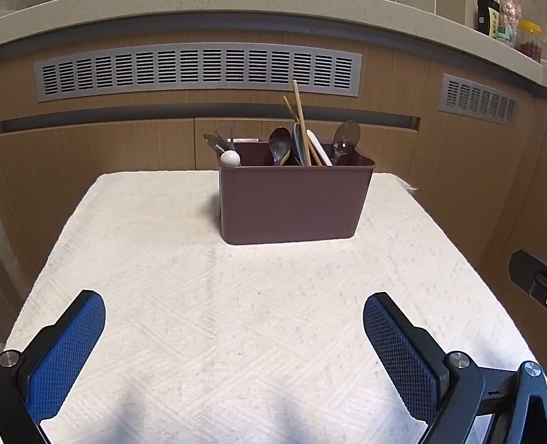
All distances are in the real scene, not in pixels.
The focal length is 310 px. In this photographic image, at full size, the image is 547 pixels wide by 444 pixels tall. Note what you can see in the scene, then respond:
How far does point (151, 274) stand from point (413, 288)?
11.74 inches

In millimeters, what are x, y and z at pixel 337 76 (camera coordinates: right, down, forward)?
(117, -250, 488)

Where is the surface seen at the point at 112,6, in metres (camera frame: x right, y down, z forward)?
(-0.238, -0.332, 0.340)

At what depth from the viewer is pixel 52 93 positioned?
413 mm

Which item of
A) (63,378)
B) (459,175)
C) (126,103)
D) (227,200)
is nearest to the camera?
(63,378)

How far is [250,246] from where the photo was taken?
0.38 m

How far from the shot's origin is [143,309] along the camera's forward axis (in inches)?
10.75

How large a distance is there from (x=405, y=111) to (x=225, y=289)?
1.572 feet

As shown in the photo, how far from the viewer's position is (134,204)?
1.392 ft

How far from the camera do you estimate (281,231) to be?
1.233 ft

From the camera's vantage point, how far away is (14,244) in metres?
0.57

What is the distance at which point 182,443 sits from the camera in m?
0.17

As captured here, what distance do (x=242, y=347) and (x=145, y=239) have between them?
0.632ft

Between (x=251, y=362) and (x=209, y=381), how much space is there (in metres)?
0.04

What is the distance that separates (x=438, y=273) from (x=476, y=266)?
27.39 inches

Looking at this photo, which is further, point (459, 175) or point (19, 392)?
point (459, 175)

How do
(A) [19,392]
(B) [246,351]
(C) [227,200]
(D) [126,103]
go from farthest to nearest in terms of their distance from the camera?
(D) [126,103], (C) [227,200], (B) [246,351], (A) [19,392]

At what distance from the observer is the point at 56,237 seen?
579 mm

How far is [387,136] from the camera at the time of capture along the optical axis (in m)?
0.56

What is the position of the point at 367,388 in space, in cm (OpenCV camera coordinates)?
(8.3, 14.1, 22.8)

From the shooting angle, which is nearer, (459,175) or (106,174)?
(106,174)

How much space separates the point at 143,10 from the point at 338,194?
0.39 metres
